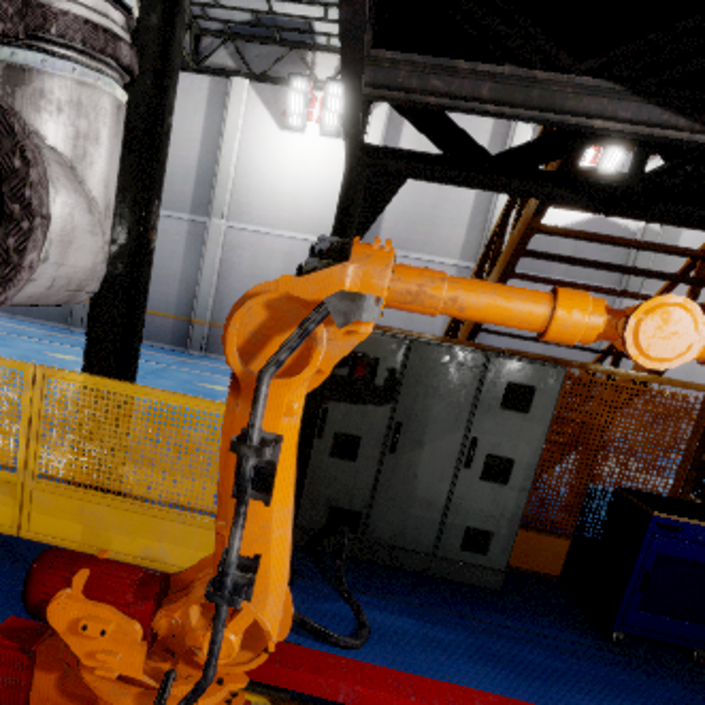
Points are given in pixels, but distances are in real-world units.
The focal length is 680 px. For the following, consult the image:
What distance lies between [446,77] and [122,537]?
399 cm

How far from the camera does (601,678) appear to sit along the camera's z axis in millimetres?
5332

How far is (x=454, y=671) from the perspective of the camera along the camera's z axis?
483 centimetres

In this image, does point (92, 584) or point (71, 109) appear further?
point (92, 584)

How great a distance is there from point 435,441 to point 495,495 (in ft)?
2.47

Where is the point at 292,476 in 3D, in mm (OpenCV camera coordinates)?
(-214, 440, 2333)

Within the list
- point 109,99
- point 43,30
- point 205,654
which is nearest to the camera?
point 43,30

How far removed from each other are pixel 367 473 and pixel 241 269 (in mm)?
15659

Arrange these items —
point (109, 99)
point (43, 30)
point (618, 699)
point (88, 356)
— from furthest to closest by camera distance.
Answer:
point (88, 356)
point (618, 699)
point (109, 99)
point (43, 30)

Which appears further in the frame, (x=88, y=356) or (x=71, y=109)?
(x=88, y=356)

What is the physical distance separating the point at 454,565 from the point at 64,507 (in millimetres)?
3742

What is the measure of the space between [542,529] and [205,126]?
17361mm

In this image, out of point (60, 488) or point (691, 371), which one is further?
point (691, 371)

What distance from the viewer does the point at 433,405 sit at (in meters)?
6.55

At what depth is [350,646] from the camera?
473 centimetres

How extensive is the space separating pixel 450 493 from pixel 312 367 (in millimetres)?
4697

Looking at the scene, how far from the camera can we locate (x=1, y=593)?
14.1 feet

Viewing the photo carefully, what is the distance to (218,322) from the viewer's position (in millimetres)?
21466

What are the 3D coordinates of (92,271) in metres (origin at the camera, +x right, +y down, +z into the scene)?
(-0.80, -0.24, 2.05)

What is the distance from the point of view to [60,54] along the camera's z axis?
1.84m

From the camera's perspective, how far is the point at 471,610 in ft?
19.9

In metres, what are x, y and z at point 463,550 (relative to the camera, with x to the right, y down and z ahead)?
(1.03, 1.95, 6.63)

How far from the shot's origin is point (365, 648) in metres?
4.84
